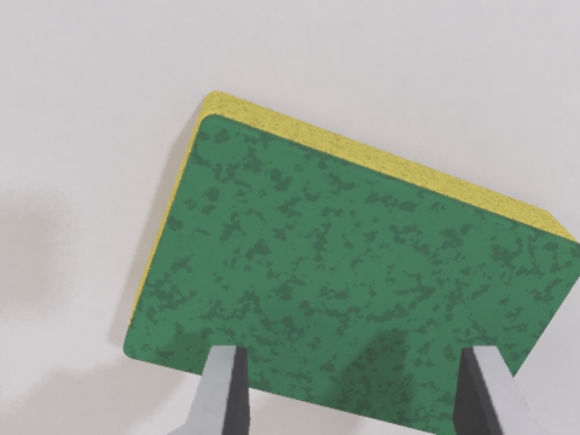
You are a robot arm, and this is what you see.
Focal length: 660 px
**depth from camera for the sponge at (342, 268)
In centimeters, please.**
About 17.5 cm.

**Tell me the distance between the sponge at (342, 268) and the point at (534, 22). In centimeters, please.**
roughly 8.6 cm

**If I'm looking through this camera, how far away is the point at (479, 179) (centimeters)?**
Close to 19.8 cm.

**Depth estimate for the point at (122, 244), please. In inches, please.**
Maybe 7.8 in.

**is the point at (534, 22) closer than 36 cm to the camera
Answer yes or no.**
yes

